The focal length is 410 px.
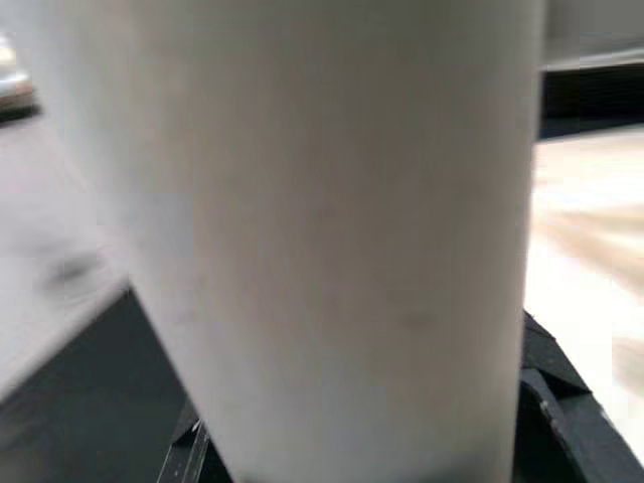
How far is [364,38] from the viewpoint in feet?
0.14

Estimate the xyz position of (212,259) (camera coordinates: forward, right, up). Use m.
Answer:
(0.050, -0.014, -0.003)

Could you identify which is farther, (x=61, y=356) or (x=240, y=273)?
(x=61, y=356)

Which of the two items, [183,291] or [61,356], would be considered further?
[61,356]

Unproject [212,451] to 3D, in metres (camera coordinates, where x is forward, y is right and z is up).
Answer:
(0.064, -0.018, -0.034)

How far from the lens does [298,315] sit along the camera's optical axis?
0.05 metres

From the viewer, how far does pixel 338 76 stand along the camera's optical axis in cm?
4.2

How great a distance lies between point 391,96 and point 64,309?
372 millimetres

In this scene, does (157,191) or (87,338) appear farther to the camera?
(87,338)

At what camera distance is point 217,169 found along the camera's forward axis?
4.5 centimetres

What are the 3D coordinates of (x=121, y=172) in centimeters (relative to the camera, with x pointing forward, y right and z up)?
(4.8, -2.4, 0.8)

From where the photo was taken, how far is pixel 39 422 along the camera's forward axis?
0.791 feet

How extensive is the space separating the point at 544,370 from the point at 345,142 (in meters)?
0.05

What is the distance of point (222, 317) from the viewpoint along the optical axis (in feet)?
0.18

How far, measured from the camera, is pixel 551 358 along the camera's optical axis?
2.65 inches

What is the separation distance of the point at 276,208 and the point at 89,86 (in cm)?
2.4

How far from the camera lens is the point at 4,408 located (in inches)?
9.88

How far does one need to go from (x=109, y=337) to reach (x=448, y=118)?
1.060 feet

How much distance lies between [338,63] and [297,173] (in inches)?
0.48

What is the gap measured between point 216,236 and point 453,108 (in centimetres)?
3.1

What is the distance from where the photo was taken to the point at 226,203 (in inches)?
1.85
